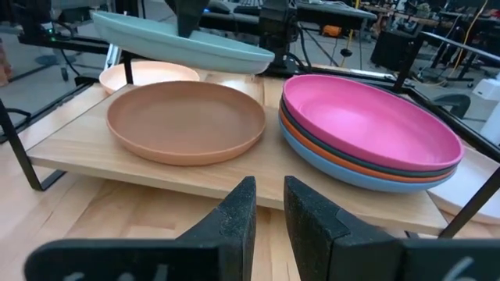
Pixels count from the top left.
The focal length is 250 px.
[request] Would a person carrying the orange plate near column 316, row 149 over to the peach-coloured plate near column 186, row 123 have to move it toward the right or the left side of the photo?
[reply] left
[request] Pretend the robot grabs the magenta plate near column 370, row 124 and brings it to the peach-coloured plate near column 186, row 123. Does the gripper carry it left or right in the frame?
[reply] left
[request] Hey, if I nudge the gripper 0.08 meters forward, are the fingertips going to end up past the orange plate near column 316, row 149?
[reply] No
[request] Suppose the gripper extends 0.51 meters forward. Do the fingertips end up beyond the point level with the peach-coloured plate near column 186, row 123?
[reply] Yes
